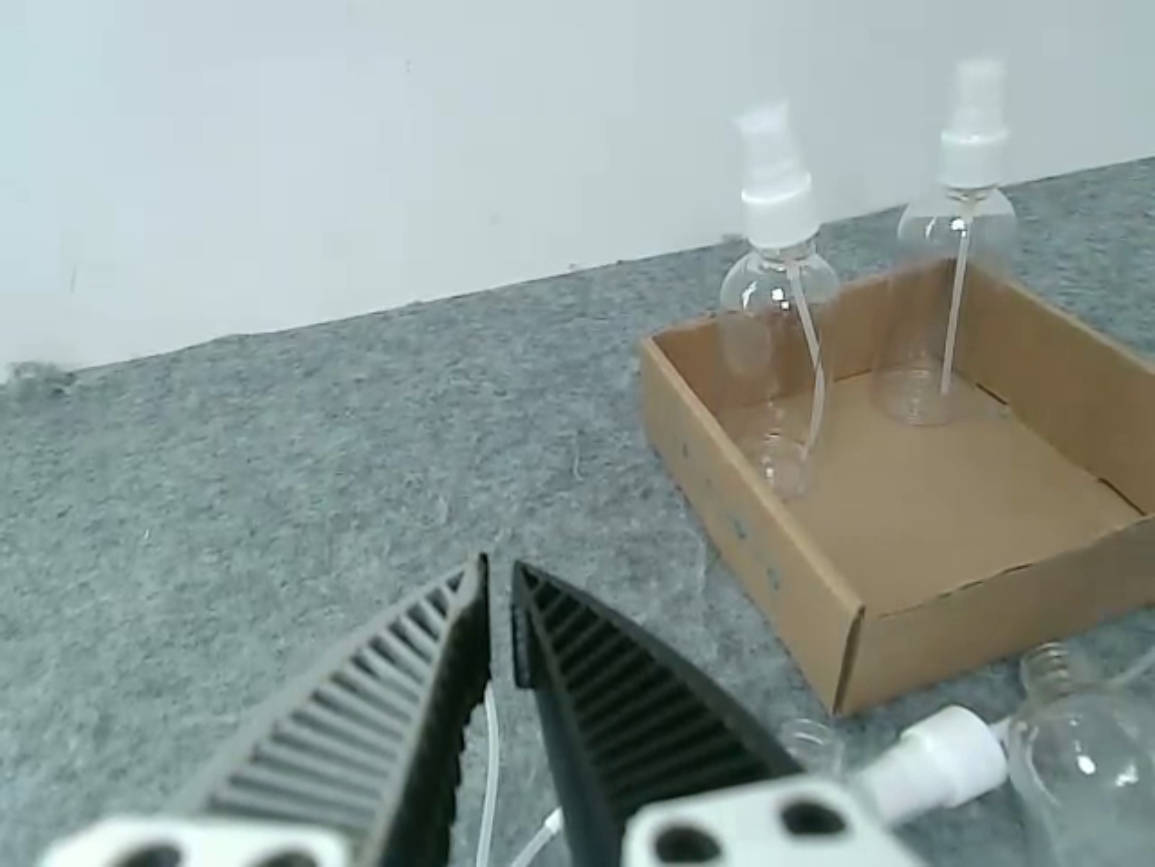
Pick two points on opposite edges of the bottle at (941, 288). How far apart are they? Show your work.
True size ~ 14.1 cm
Opposite edges: (906, 421), (1002, 67)
Apparent size = sqrt((1002 - 906)**2 + (421 - 67)**2) = 367 px
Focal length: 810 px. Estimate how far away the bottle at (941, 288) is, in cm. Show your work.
Distance from the camera = focal length * true size / apparent size = 810 * 14.1 / 367 = 31.1 cm
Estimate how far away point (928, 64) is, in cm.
46.3
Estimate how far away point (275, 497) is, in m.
0.357
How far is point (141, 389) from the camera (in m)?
0.436
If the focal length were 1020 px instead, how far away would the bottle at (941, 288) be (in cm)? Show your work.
Distance from the camera = focal length * true size / apparent size = 1020 * 14.1 / 367 = 39.2 cm
